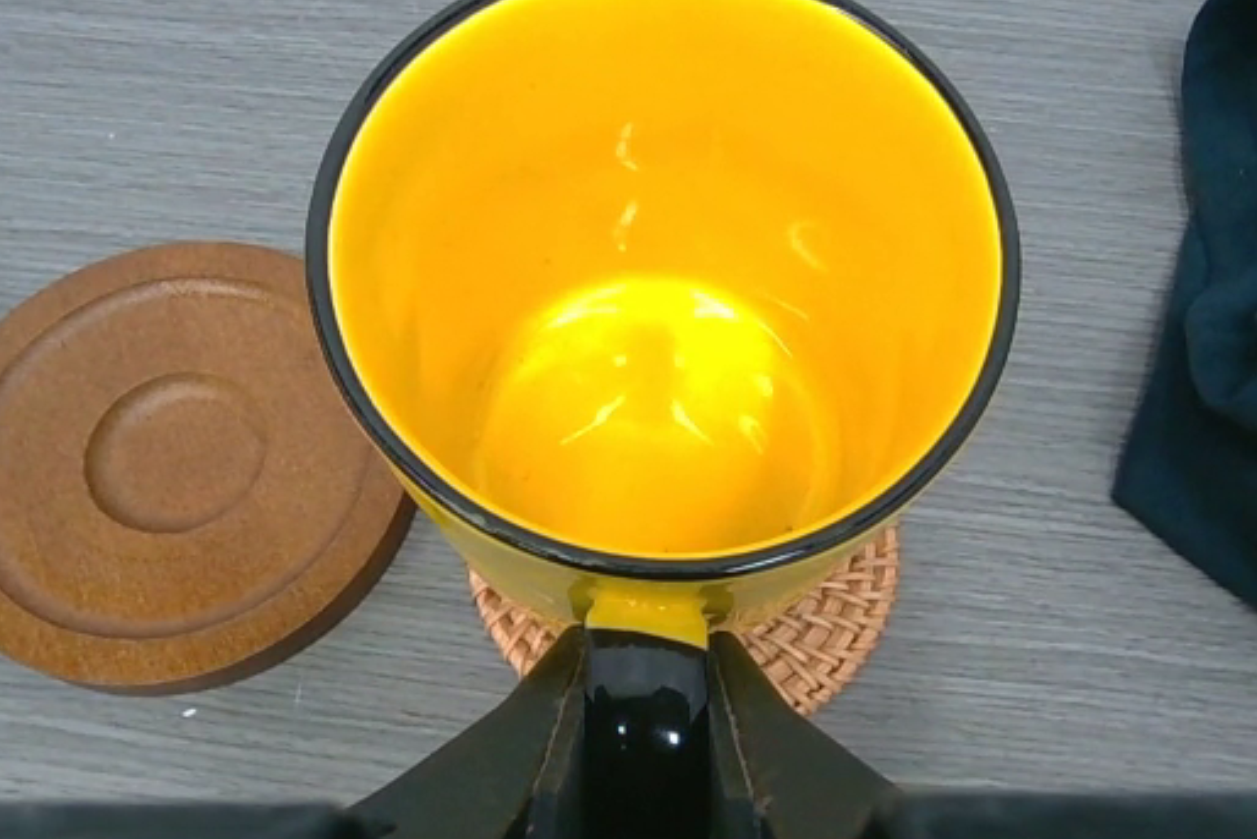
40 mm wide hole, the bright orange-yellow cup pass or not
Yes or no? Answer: no
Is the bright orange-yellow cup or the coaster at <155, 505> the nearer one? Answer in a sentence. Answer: Checking the bright orange-yellow cup against the coaster at <155, 505>, the one with less depth is the bright orange-yellow cup.
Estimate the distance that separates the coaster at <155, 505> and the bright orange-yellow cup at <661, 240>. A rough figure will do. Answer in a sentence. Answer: From the coaster at <155, 505> to the bright orange-yellow cup at <661, 240> it is 132 mm.
